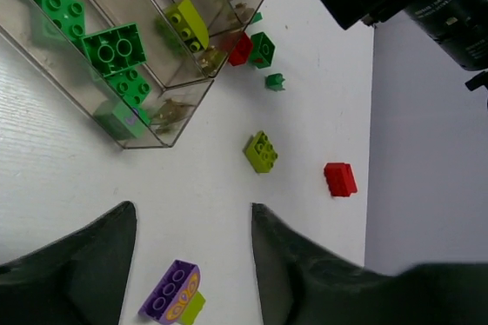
How far is the green lego at x=260, y=153 from me, looking through this camera?
A. 43.4 cm
B. 64.8 cm
C. 96.7 cm
A
How far is the purple brick at x=171, y=295 from me, looking through this camera?
A. 65.0 cm
B. 32.3 cm
C. 130.8 cm
B
The length of the purple brick at x=171, y=295 is what?
A. 4.0 cm
B. 2.6 cm
C. 6.2 cm
D. 1.7 cm
C
